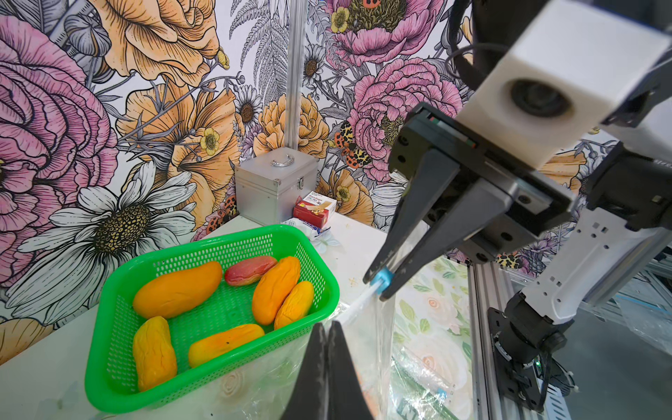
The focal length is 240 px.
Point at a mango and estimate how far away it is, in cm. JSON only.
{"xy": [176, 292], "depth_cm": 44.6}
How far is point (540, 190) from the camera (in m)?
0.134
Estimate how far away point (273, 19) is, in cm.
66.8
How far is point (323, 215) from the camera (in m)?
0.769
